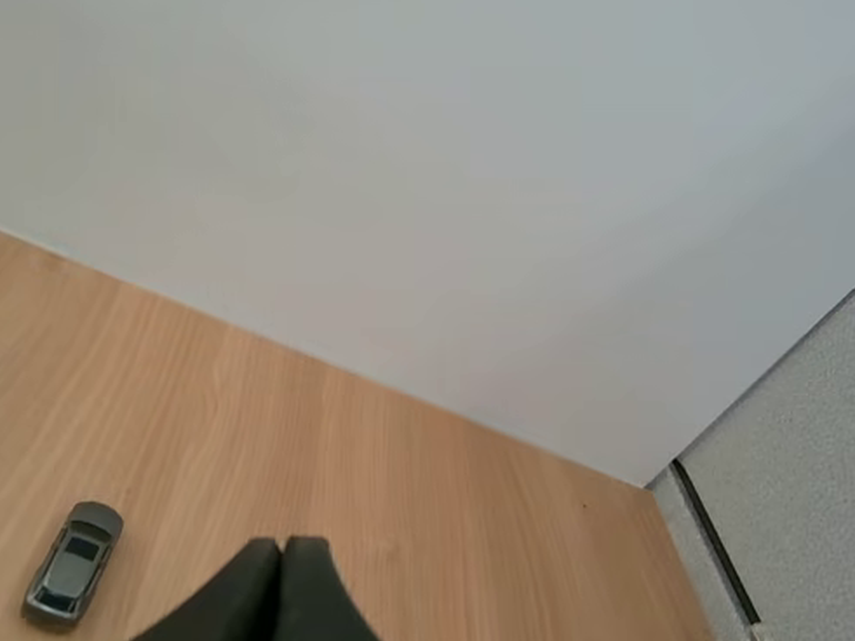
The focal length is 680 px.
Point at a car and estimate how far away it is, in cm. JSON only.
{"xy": [63, 589], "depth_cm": 29.3}
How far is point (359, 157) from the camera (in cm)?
44.0
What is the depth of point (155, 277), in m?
0.496
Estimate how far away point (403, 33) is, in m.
0.393
